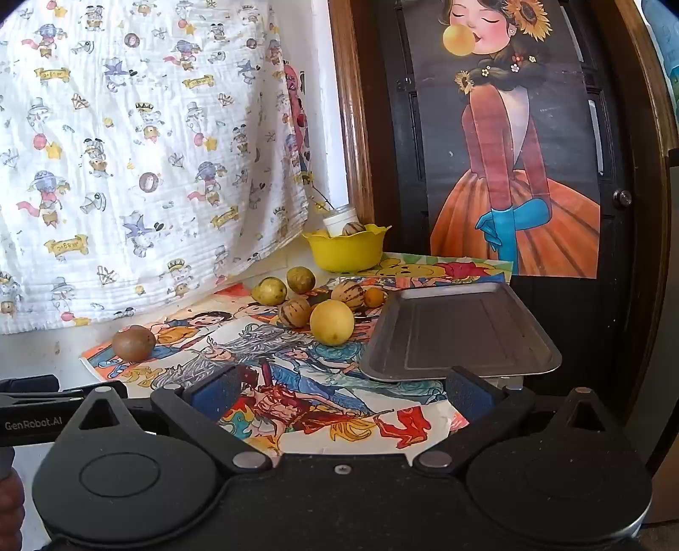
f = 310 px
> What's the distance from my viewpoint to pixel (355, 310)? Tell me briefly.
The camera is separated from pixel (355, 310) by 20.1 inches.
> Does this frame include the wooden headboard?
no
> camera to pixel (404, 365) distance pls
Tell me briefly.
The photo places pixel (404, 365) at a depth of 12.6 inches.
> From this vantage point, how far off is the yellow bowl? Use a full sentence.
Measured from the camera, the yellow bowl is 27.9 inches away.
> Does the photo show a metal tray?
yes
